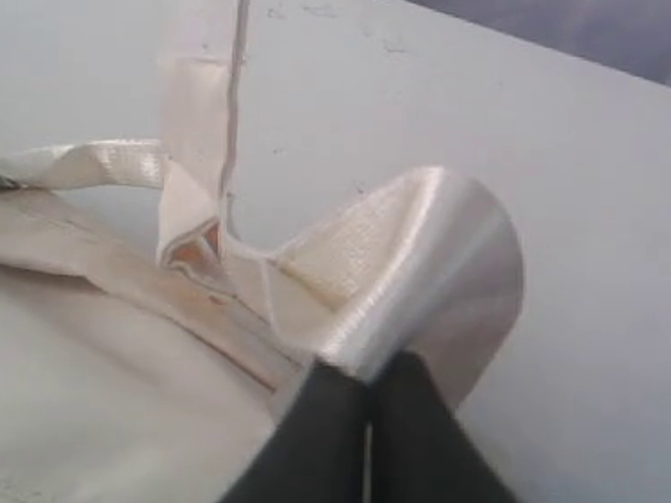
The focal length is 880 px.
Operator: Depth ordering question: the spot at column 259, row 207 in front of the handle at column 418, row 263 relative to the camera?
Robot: No
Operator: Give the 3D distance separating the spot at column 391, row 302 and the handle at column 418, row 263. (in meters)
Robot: 0.007 meters
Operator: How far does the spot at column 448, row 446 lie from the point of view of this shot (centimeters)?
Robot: 9.2 centimeters
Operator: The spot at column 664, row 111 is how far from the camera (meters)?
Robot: 0.494 meters
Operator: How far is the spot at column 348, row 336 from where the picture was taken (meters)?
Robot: 0.115 meters
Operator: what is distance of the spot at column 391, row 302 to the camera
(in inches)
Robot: 4.7 inches
